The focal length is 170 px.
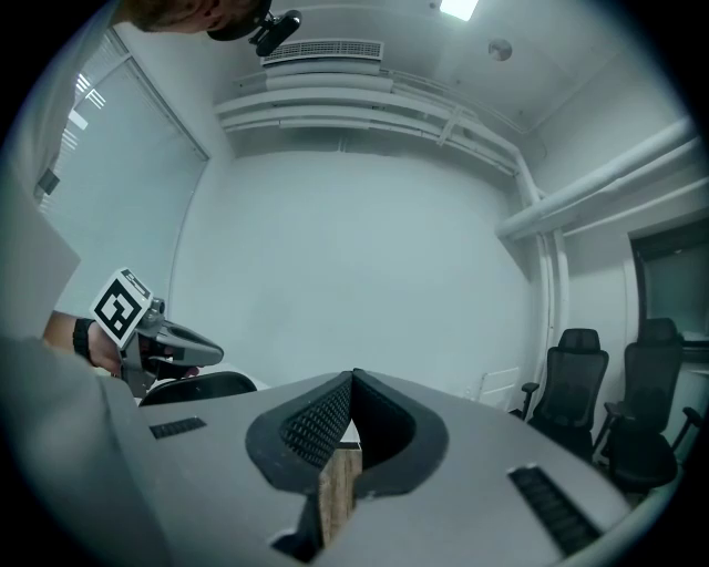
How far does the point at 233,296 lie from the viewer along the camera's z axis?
112.5 cm

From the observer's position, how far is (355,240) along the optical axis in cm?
123.9

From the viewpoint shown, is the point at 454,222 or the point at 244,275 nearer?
the point at 244,275

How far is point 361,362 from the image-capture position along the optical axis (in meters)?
1.16

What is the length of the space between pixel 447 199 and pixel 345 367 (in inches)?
66.89

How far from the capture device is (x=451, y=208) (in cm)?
134.6

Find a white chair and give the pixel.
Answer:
(501, 389)

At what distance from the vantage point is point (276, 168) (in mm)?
1248

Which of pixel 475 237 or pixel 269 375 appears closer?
pixel 269 375

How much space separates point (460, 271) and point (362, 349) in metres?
1.03

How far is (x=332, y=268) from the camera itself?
1.21 metres

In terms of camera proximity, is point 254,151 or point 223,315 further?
point 254,151

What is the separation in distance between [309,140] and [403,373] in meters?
2.28

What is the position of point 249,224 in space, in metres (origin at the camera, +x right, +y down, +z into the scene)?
(-0.871, -0.512, 1.187)

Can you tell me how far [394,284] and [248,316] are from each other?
1132 millimetres

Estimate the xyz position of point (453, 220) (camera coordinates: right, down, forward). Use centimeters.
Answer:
(88.7, -59.9, 133.5)

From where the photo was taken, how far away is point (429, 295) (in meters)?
1.25

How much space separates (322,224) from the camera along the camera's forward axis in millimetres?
1233
